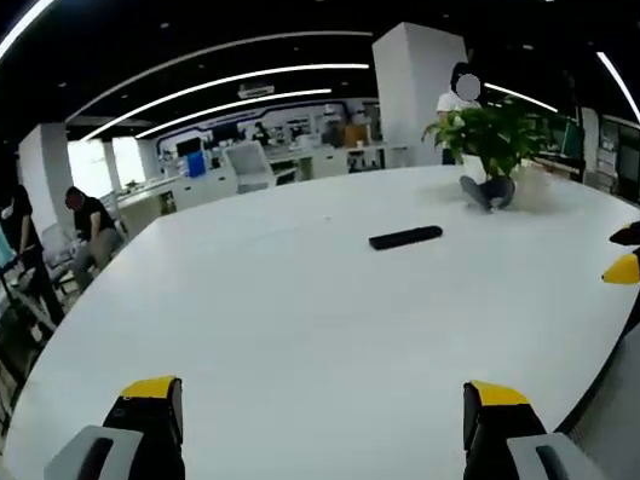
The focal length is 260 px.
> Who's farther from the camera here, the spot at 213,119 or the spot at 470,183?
The spot at 213,119
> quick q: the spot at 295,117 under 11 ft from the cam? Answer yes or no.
No
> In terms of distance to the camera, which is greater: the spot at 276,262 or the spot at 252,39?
The spot at 252,39
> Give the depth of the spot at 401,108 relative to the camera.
9.2 ft
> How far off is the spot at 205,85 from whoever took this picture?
12.7 ft
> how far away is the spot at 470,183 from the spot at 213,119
20.2 ft
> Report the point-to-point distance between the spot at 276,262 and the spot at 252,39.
12.9 ft
